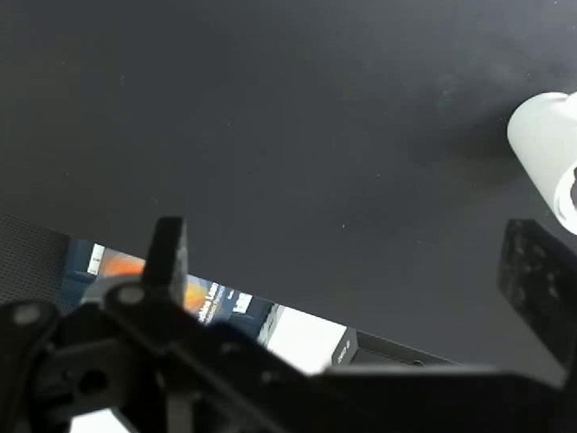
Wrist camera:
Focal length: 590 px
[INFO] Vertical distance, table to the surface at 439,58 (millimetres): 0
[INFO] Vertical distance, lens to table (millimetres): 532
